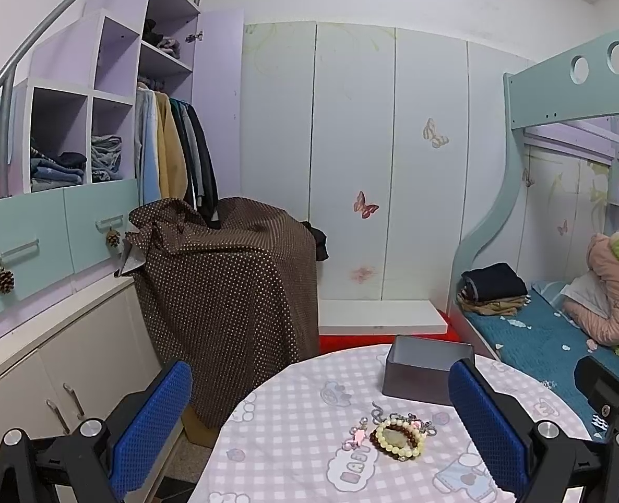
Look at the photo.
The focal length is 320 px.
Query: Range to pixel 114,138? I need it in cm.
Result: 91.4 centimeters or so.
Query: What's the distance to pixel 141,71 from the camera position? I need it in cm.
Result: About 113.0 centimeters from the camera.
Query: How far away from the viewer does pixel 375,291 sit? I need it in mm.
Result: 1648 millimeters.
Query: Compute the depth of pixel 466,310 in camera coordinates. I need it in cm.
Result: It's 139.7 centimeters away.
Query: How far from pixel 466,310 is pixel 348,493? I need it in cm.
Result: Around 132.0 centimeters.
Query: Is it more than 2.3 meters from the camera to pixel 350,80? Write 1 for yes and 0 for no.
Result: 0
